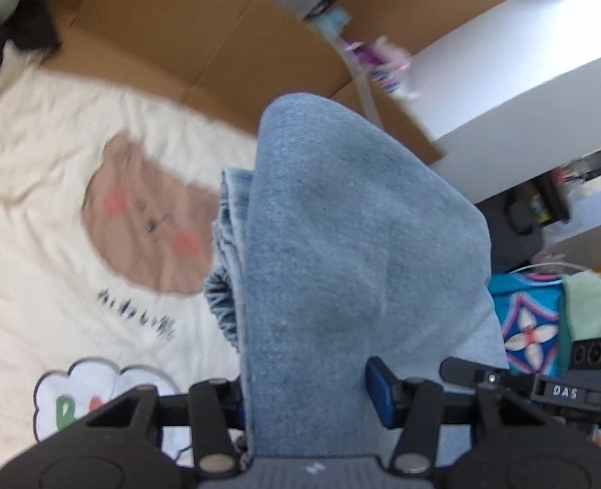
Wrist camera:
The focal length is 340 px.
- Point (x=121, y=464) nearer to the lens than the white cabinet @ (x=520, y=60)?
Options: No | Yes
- Yes
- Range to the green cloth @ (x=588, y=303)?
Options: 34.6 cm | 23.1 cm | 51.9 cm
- 51.9 cm
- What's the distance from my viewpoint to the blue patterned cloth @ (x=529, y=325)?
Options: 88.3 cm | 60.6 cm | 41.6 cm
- 60.6 cm
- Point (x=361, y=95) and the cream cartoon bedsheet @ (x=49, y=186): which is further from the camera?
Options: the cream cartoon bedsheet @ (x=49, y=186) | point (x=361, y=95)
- point (x=361, y=95)
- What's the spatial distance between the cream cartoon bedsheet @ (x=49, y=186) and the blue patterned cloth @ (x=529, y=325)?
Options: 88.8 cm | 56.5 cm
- 88.8 cm
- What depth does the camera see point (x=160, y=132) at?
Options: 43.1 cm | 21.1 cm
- 43.1 cm
